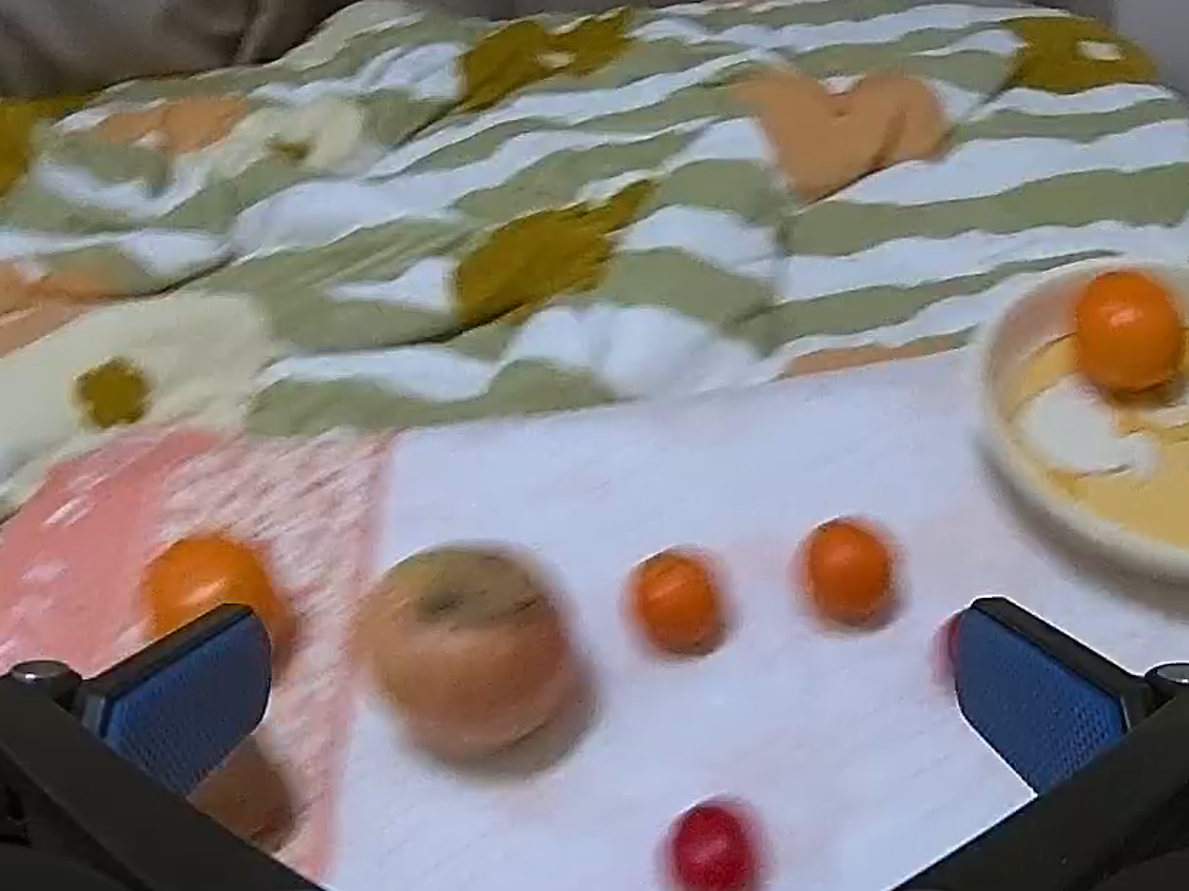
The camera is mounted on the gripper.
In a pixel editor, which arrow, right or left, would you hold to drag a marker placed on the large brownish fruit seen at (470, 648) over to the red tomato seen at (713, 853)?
right
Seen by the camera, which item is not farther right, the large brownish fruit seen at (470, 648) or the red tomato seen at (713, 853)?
the large brownish fruit
